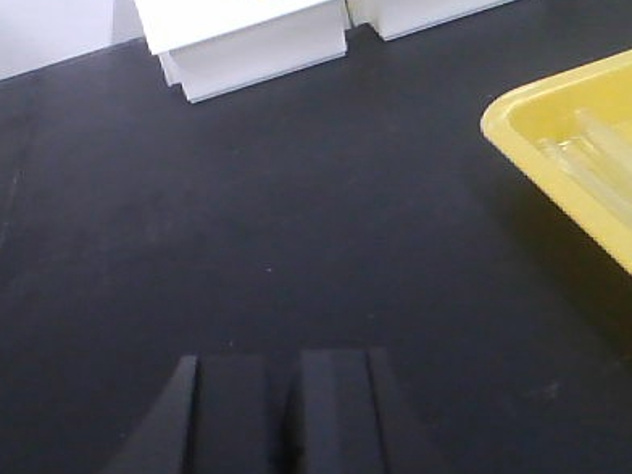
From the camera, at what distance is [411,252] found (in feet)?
1.306

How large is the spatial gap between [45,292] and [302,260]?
0.152m

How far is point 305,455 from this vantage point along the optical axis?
0.298 feet

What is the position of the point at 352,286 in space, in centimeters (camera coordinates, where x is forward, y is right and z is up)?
(38.8, 1.8, -2.4)

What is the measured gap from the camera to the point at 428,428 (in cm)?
30.7

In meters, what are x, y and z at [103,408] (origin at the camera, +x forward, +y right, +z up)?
(0.359, -0.096, -0.078)

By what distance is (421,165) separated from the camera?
462 millimetres

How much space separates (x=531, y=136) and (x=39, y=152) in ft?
1.244

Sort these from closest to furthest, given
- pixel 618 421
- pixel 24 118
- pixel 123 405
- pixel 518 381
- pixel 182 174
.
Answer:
pixel 618 421
pixel 518 381
pixel 123 405
pixel 182 174
pixel 24 118

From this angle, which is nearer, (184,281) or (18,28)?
(184,281)

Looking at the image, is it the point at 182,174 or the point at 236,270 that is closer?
the point at 236,270

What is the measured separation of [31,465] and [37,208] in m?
0.237

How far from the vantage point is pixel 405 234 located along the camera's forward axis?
0.411 metres

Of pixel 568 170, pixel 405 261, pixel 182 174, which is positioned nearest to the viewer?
pixel 405 261

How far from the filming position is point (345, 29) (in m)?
0.641

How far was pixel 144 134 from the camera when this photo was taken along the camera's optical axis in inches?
23.24

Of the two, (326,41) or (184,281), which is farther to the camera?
(326,41)

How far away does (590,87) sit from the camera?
432 mm

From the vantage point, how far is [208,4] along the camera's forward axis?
73.1cm

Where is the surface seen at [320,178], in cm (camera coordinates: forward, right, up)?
(47.8, 0.3, 3.5)

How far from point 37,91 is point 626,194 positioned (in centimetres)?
53.8

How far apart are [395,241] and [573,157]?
0.351 ft

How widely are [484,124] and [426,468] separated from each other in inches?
13.80
